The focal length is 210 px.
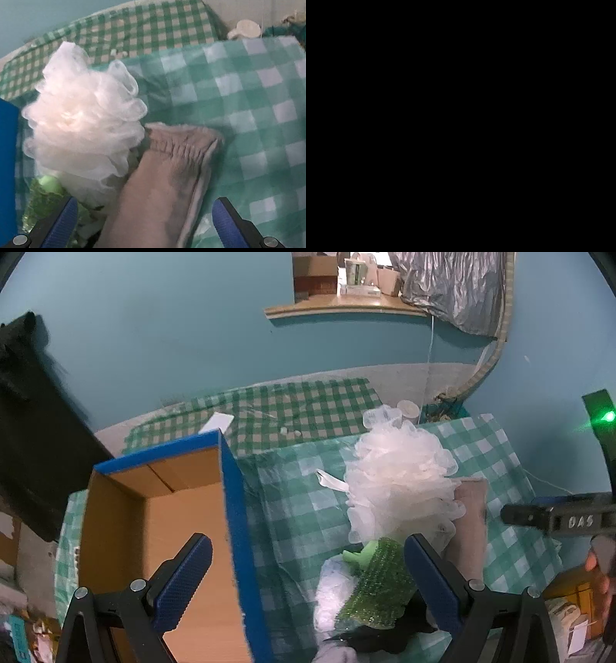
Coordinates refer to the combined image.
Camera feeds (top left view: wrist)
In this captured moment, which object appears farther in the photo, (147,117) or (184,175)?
(147,117)

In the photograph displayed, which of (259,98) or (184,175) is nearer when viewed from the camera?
(184,175)

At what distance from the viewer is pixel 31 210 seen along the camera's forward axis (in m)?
0.198

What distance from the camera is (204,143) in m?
0.220

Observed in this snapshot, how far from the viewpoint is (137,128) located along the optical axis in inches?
8.05

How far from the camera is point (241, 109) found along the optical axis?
27.7 centimetres

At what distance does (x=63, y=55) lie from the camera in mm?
216

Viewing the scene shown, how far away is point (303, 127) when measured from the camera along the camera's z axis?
24.6 centimetres

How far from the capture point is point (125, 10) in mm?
822

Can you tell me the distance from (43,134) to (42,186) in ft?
0.197

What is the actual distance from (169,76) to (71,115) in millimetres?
176

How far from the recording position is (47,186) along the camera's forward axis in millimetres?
202

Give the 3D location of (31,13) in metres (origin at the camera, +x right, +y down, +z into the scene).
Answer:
(-0.542, -0.531, 0.724)

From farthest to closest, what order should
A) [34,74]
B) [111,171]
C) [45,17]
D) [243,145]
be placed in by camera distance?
[34,74], [45,17], [243,145], [111,171]

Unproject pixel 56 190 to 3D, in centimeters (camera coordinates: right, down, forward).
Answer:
(-10.9, 7.3, 20.5)

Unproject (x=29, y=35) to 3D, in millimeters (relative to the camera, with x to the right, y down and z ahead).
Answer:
(-622, -481, 853)

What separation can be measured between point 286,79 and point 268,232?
0.758 feet

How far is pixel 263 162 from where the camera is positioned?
9.76 inches

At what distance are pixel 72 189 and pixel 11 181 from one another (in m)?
0.205

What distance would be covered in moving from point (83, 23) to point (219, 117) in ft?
2.769

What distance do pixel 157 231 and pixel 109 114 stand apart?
13.1 centimetres

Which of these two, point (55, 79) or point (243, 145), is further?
point (243, 145)

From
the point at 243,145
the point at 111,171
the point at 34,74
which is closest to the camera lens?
the point at 111,171
